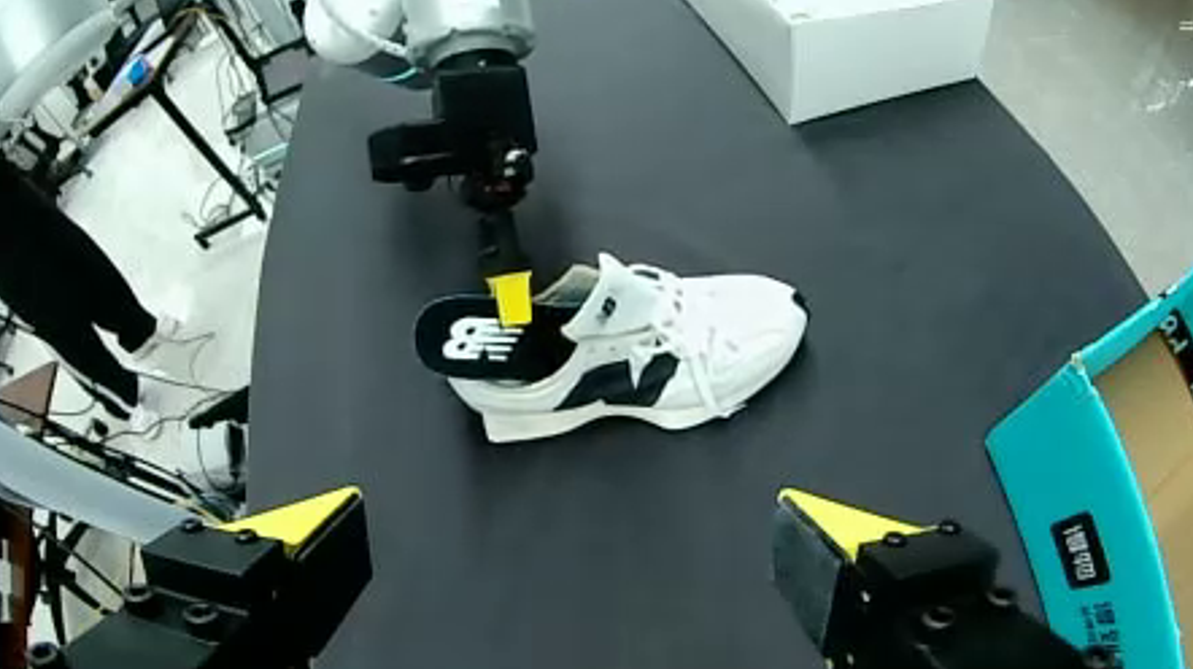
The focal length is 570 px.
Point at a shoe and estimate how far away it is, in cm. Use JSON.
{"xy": [643, 343], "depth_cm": 42.4}
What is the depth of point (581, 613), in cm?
38.3
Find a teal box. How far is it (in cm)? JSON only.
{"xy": [1032, 441], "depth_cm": 30.2}
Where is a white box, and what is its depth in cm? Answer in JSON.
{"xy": [865, 36], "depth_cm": 50.0}
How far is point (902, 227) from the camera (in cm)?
49.4
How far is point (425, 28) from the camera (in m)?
0.369
